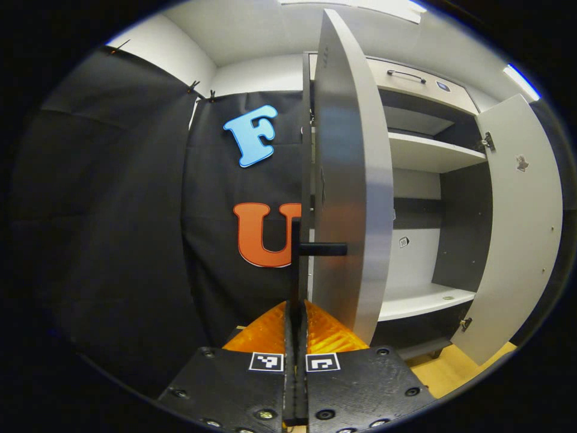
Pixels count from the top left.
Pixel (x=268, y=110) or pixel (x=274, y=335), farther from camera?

Pixel (x=268, y=110)

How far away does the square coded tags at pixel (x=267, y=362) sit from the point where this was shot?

2.2 inches

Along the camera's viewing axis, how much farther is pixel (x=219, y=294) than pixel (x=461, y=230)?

12.1 inches

